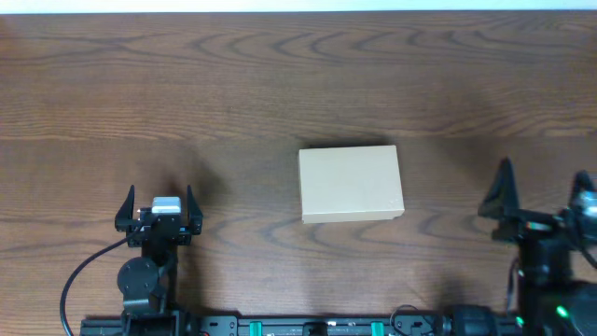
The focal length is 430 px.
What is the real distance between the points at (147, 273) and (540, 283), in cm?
49.2
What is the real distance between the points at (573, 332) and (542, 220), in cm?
12.6
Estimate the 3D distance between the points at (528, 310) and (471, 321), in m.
0.228
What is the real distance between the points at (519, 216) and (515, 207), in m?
0.011
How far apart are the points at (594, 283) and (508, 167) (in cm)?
16.4
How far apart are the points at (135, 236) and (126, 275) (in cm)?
10.4
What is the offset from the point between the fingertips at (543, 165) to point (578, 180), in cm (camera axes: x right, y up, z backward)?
4.4, -1.9, 0.2
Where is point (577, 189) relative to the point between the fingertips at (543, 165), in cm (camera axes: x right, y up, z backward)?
4.4, -3.1, 0.0
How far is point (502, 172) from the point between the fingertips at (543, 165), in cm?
5.4
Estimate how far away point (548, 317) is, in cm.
43.1
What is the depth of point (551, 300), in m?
0.431
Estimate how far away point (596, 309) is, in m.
0.392
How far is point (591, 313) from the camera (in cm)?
39.1
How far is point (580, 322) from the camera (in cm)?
38.9
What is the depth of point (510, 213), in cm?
48.6
